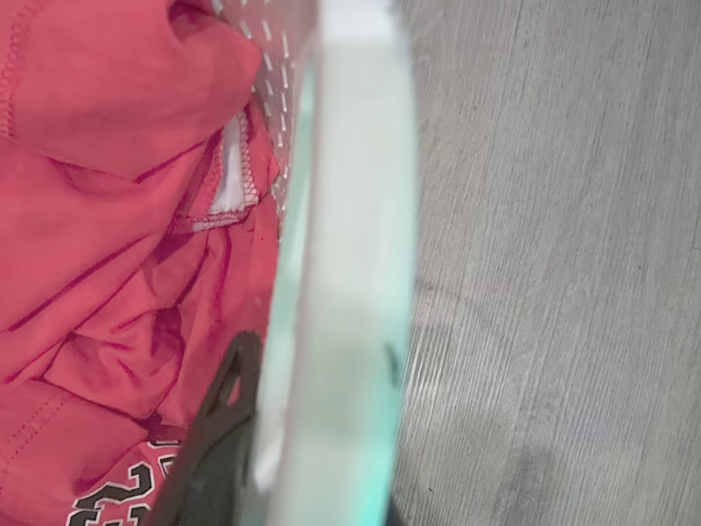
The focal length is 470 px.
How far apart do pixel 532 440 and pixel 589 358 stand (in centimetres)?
8.2

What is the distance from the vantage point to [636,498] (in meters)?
0.420

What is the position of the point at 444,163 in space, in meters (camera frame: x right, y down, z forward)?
(0.074, -0.081, 0.396)

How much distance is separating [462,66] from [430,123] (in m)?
0.055

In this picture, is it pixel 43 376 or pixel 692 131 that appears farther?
pixel 692 131

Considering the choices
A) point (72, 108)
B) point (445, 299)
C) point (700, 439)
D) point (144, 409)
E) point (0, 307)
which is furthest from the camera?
point (700, 439)

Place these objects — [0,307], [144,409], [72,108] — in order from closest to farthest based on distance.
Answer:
1. [72,108]
2. [0,307]
3. [144,409]

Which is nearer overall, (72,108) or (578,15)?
(72,108)

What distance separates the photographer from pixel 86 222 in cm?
11.9

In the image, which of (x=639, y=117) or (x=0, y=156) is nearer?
(x=0, y=156)

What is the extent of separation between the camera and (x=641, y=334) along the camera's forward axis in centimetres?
42.1

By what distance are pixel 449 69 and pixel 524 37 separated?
6.9 centimetres

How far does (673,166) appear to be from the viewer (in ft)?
1.403

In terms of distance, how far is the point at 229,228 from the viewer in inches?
6.30

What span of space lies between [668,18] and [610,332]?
27.0cm

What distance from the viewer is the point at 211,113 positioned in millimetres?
118

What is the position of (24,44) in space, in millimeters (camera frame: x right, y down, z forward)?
(-71, -48, 91)

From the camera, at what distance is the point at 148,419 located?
0.153 meters

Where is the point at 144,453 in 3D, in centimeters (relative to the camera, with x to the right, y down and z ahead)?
(-6.8, 6.4, 14.5)

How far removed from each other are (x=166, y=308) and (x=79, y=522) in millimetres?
72

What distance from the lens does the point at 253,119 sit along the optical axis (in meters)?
0.147

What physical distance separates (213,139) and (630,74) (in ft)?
1.355

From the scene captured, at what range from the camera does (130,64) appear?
98 millimetres
